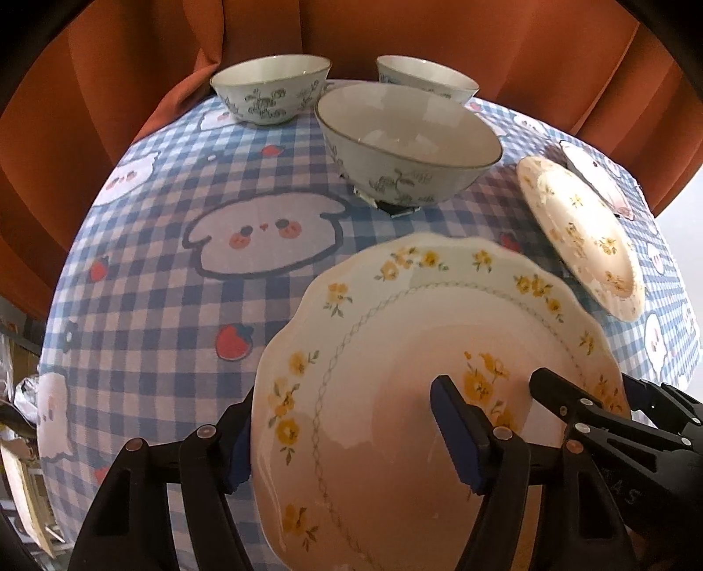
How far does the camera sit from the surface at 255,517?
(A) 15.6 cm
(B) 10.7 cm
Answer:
B
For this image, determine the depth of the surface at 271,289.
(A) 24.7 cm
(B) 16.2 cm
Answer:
B
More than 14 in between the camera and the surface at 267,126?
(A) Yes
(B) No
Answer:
B
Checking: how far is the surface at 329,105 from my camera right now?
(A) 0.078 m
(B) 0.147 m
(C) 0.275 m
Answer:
B
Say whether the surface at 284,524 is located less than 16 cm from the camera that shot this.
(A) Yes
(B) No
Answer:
A
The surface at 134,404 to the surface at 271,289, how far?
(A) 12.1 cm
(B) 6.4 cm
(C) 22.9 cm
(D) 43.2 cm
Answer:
A
